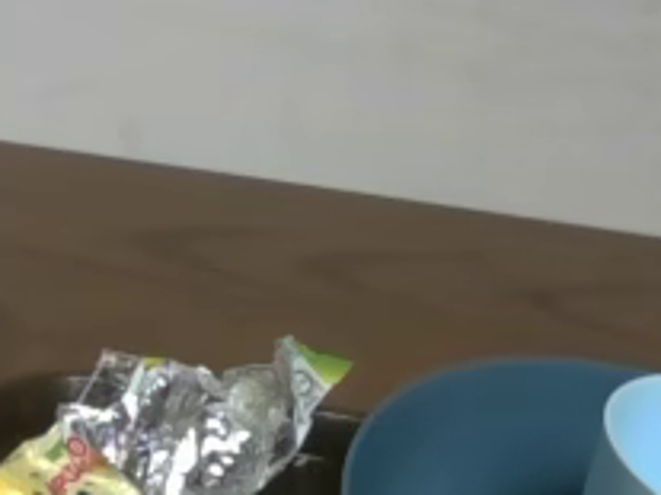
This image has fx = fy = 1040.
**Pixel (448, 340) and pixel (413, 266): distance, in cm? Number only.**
7.2

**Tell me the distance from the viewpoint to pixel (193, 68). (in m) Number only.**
0.597

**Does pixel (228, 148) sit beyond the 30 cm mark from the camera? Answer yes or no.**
Yes

